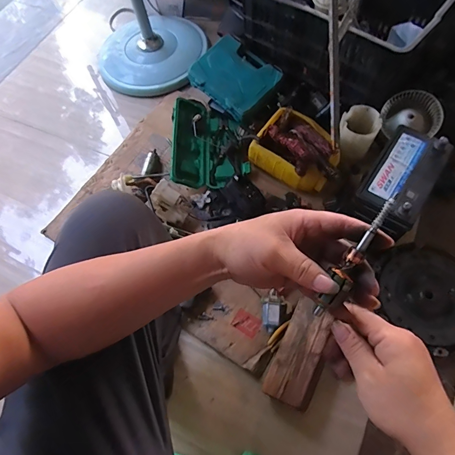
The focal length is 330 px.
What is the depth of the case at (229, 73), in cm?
102.4
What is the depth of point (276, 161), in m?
0.835
